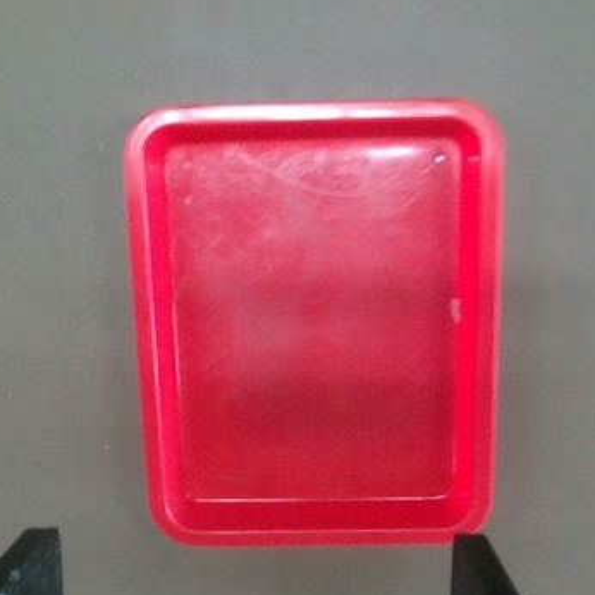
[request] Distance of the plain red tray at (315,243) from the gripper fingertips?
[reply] About 35.7 centimeters.
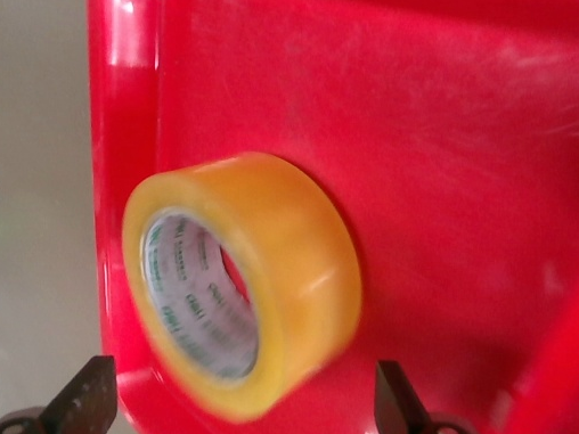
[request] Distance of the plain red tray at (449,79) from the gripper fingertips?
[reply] About 12.6 centimeters.
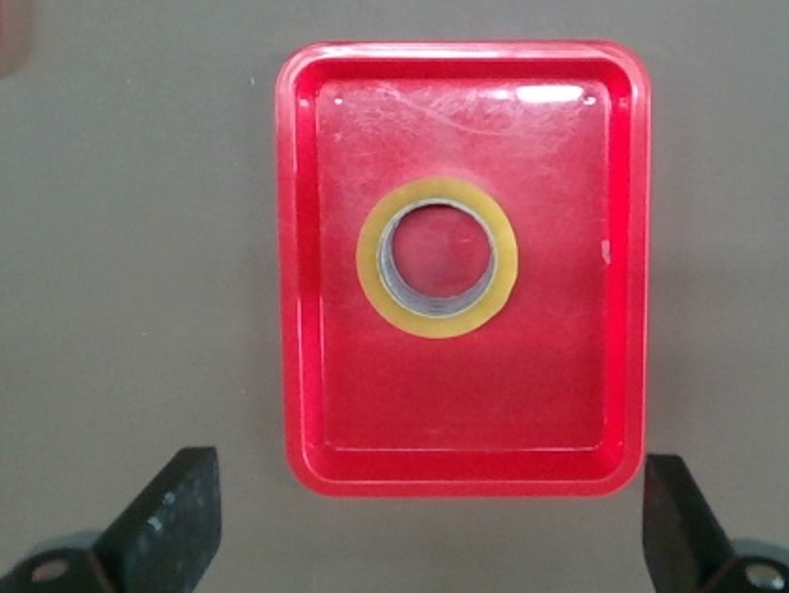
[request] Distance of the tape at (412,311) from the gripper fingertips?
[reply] About 34.1 centimeters.
